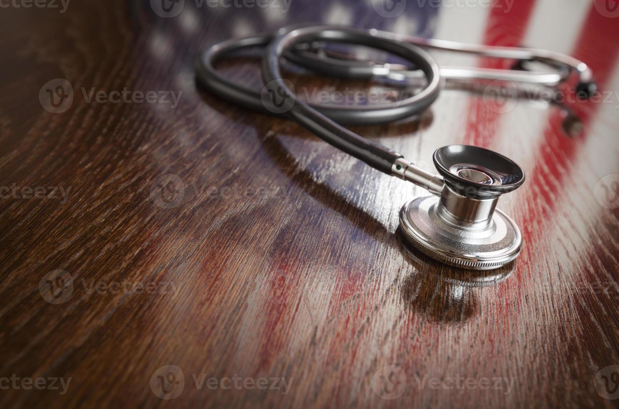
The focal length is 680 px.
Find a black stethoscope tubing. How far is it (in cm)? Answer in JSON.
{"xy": [325, 113], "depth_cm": 32.7}
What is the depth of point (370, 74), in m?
0.40
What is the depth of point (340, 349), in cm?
21.7
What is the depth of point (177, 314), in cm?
22.4
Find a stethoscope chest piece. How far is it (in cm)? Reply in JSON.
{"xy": [467, 210], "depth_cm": 25.6}
